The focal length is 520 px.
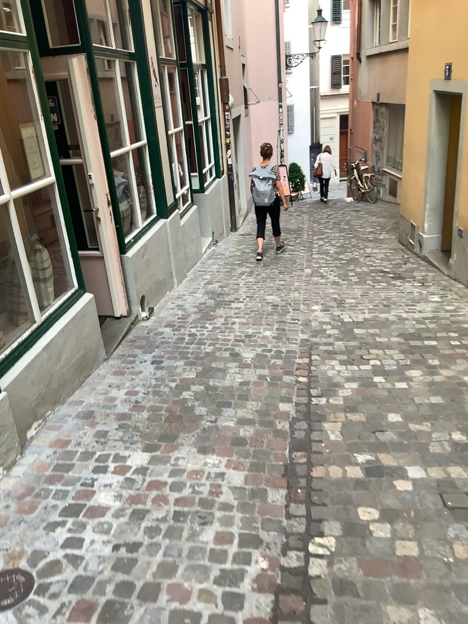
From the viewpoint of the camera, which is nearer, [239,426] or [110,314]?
[239,426]

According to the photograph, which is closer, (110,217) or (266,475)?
(266,475)

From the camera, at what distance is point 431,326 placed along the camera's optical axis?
426cm

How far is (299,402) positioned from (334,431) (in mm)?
370

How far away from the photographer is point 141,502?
2221 mm

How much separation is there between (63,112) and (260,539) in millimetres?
2938

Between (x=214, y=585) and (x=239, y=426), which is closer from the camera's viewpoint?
(x=214, y=585)

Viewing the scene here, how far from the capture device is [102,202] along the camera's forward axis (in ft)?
13.7

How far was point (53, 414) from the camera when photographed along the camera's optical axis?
9.62ft

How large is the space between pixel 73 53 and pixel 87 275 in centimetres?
171

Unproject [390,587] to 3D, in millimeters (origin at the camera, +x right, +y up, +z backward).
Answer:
(539, -969, -1779)

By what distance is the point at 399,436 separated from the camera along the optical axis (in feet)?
8.78

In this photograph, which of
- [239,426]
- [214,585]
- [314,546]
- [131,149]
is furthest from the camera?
[131,149]

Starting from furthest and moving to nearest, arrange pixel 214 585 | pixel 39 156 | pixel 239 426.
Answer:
1. pixel 39 156
2. pixel 239 426
3. pixel 214 585

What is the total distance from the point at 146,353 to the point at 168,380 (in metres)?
0.51

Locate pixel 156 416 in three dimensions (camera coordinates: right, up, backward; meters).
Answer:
(-0.44, -0.63, -2.94)

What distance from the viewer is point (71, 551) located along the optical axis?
1.95 metres

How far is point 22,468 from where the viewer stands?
2.44 meters

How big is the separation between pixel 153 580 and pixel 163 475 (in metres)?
0.62

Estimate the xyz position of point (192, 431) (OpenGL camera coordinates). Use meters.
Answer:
(-0.22, -0.68, -2.79)

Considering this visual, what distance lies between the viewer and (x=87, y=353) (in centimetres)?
349

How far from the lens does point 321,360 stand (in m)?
3.67

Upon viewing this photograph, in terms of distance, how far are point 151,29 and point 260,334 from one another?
10.2 ft
